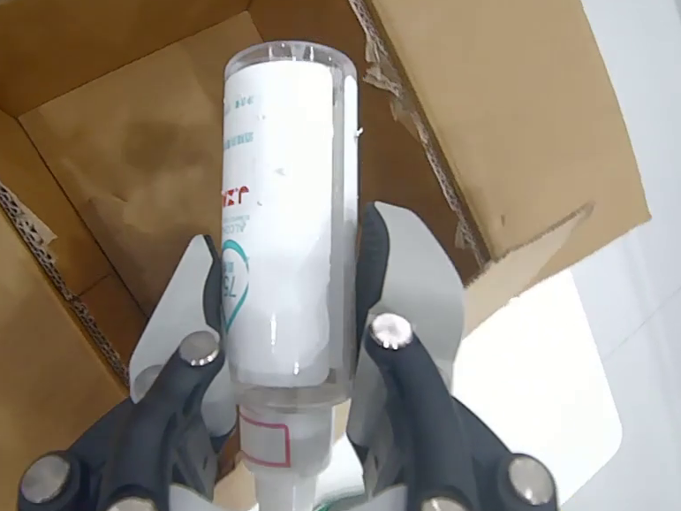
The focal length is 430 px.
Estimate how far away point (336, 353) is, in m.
0.106
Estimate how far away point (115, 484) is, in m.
0.063
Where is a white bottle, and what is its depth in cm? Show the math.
Position in the image: (291, 131)
Edges: (224, 278), (353, 280)
Size in the image = sqrt((353 - 224)^2 + (280 - 278)^2) = 129 px
Physical size ≈ 3.2 cm
Distance = focal length * physical size / size in the image = 430 * 3.2 / 129 = 10.7 cm
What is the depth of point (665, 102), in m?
1.541
